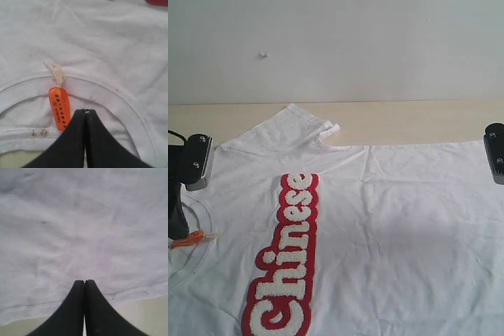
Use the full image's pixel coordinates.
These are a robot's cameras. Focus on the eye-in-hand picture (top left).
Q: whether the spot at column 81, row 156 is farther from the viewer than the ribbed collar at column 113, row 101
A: no
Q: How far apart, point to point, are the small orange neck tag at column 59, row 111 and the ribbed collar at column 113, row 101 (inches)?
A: Close to 2.1 inches.
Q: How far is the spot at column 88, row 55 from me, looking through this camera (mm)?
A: 166 millimetres from the camera.
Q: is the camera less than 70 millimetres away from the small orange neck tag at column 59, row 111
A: no
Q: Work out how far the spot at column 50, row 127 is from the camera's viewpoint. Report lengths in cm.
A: Close to 18.4 centimetres.
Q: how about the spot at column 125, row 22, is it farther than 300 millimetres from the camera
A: no
